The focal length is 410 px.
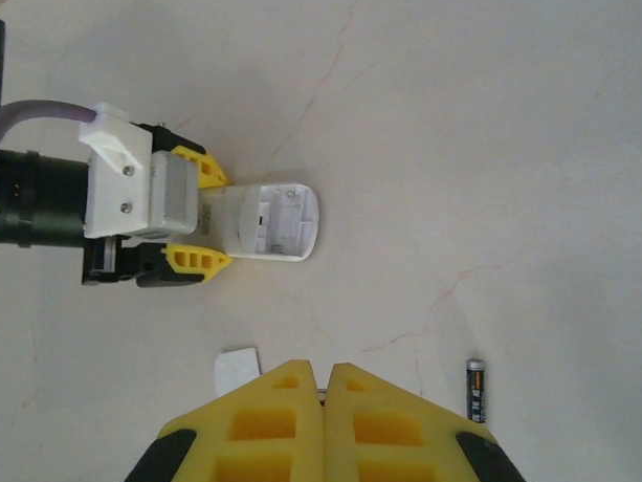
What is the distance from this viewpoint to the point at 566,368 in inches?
8.34

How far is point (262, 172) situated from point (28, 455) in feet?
1.449

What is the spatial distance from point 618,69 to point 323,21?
19.5 centimetres

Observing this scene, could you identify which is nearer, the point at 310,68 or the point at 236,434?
the point at 236,434

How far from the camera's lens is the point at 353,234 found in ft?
0.919

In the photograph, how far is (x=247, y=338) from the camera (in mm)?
320

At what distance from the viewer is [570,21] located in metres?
0.222

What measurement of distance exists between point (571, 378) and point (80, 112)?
0.919 ft

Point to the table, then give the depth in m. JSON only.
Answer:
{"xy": [489, 144], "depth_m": 0.239}

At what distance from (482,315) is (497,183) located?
0.249ft

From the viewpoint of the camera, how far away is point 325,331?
28.5 cm

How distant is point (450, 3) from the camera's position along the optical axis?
25.7 centimetres

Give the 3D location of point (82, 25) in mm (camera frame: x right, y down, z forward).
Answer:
(-286, -258, 484)

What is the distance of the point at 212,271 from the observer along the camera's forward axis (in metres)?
0.305

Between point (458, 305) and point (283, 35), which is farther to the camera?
point (283, 35)

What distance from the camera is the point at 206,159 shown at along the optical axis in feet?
1.013

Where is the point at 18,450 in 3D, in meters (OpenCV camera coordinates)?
(-0.357, 0.247, 0.482)

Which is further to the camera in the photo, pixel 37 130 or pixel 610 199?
pixel 37 130
